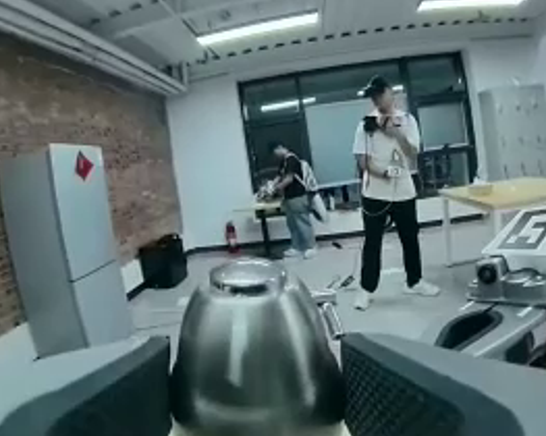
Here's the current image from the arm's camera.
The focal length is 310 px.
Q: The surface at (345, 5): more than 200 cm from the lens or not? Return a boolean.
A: True
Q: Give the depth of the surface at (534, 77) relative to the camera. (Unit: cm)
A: About 371.9 cm
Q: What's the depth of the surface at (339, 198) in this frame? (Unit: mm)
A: About 4630 mm
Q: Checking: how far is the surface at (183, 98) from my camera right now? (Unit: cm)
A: About 425.7 cm
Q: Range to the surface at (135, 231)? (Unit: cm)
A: About 329.6 cm
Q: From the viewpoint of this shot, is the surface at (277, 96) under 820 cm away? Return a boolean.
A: True
